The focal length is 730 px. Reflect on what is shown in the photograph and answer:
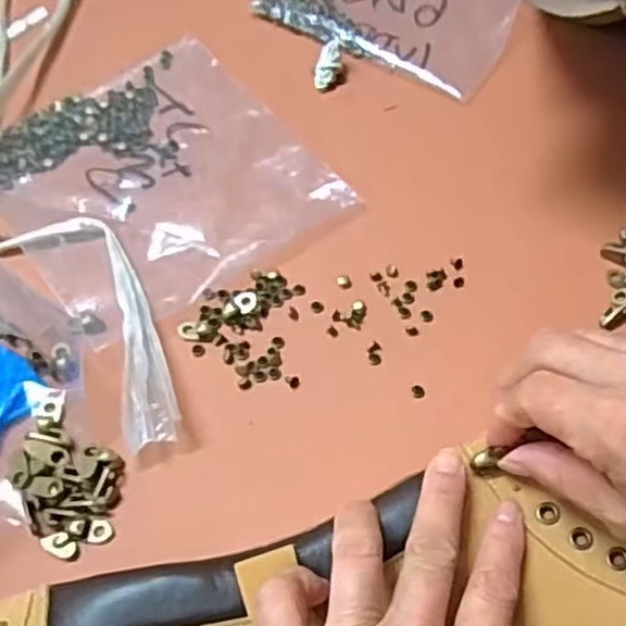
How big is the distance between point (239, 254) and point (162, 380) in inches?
2.87

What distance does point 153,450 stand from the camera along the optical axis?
1.021 feet

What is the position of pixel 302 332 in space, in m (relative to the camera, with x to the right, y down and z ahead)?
(-0.003, 0.010, 0.336)

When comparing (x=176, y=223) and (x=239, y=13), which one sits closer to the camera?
(x=176, y=223)

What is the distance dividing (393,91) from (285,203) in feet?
0.308

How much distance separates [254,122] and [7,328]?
162 mm

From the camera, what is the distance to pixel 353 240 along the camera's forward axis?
0.360 meters

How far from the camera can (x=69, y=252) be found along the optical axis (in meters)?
0.369

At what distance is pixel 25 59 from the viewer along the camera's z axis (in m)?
0.457

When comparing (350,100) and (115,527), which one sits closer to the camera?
(115,527)

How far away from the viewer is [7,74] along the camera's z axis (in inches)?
17.85

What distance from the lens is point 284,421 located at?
312 mm

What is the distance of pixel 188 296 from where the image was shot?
0.352 metres

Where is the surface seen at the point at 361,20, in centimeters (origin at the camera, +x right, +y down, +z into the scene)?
(3.1, -16.2, 45.1)

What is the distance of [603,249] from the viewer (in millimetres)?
342

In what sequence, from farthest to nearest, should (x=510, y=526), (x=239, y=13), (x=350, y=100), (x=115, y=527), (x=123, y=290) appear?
(x=239, y=13), (x=350, y=100), (x=123, y=290), (x=115, y=527), (x=510, y=526)

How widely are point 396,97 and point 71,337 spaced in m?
0.207

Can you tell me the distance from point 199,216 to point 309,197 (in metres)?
0.054

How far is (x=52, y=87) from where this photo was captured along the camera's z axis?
44.3 cm

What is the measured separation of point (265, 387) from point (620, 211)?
0.190 m

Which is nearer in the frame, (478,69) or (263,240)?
(263,240)

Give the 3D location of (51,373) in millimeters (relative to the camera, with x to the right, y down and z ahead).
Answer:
(-111, 29, 339)

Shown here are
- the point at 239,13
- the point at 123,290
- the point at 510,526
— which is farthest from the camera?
the point at 239,13
